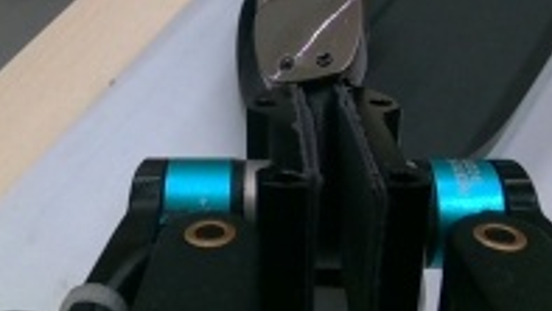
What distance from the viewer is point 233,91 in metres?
0.346

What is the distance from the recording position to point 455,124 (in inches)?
12.68

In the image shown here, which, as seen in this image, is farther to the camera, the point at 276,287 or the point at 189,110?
the point at 189,110

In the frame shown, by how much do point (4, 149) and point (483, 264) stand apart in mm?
352

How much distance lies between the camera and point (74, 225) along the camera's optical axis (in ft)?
1.047

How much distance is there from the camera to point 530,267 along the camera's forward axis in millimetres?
67

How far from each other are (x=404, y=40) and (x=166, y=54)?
5.52 inches

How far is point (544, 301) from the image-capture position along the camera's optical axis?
0.062 meters

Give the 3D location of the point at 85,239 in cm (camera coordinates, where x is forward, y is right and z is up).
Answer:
(31.6, -9.9, -4.3)

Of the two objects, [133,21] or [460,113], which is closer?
[460,113]

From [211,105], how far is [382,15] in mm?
114

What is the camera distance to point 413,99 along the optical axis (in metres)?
0.331

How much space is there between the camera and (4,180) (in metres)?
0.355

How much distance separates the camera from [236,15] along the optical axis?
369 mm

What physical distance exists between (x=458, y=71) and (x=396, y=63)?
34 millimetres

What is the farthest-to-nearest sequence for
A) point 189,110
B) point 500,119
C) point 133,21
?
point 133,21, point 189,110, point 500,119

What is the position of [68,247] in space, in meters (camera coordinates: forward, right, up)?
(0.315, -0.107, -0.047)
